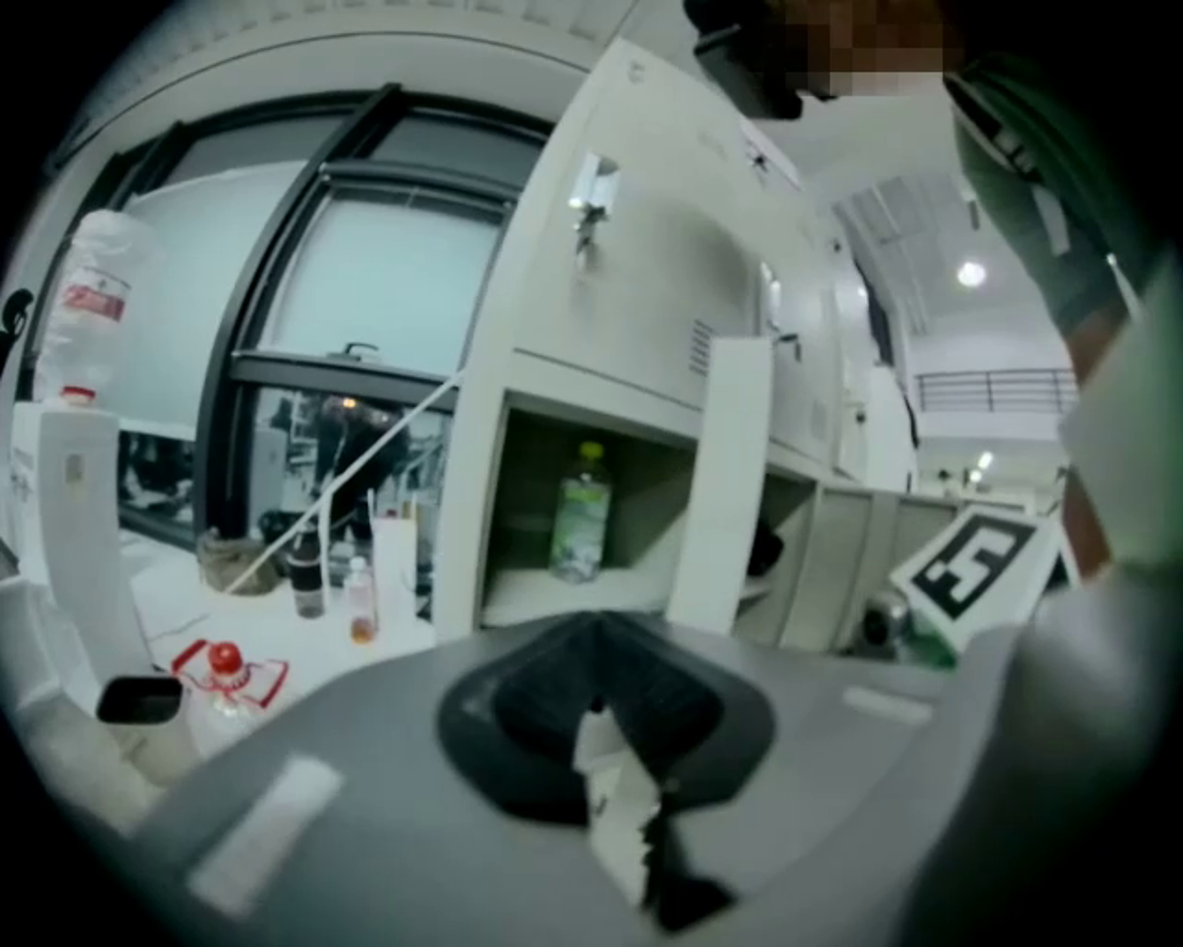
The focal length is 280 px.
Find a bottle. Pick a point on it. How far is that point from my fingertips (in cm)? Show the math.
Where the fingertips would meet: at (616, 602), depth ≈ 11.0 cm
Bottle: at (577, 511), depth ≈ 35.5 cm
Ahead = object depth - fingertip depth = 35.5 - 11.0 = 24.5 cm
Right of the fingertips ≈ -3.3 cm
Down from the fingertips ≈ -0.5 cm
Distance = sqrt(ahead^2 + right^2 + down^2) = sqrt(24.5^2 + (-3.3)^2 + (-0.5)^2) = 24.7 cm
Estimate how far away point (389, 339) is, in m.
0.739
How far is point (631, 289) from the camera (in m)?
0.231
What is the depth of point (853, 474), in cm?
48.3
